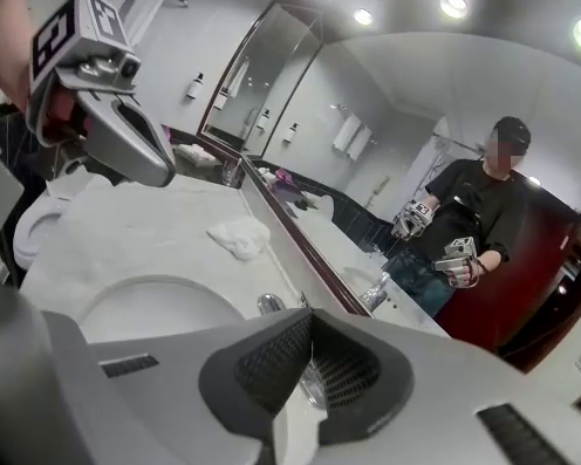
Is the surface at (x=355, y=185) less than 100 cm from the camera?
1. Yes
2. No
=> 2. No
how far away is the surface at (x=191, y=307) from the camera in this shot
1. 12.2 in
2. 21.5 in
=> 1. 12.2 in
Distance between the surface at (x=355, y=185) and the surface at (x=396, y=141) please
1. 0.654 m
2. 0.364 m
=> 1. 0.654 m
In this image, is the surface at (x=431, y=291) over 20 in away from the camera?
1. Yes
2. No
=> 1. Yes
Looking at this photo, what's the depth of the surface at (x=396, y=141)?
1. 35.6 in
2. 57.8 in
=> 2. 57.8 in
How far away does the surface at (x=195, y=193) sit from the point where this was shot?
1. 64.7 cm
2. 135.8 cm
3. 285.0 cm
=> 1. 64.7 cm
